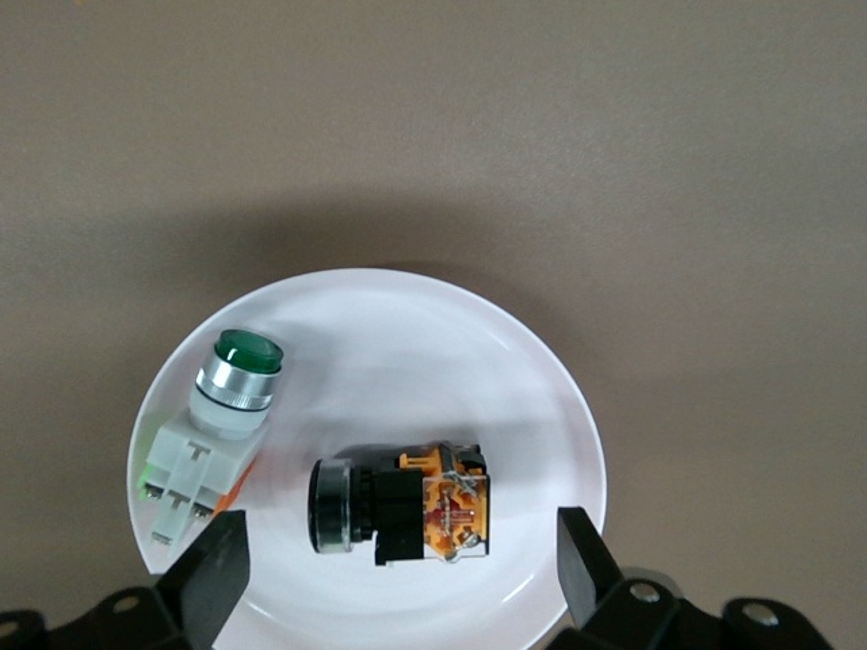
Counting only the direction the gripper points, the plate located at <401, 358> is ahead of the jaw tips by 4.6 cm.
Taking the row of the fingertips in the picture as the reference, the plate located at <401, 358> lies above it.
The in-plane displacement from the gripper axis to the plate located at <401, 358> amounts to 0.2 cm left and 4.3 cm up.
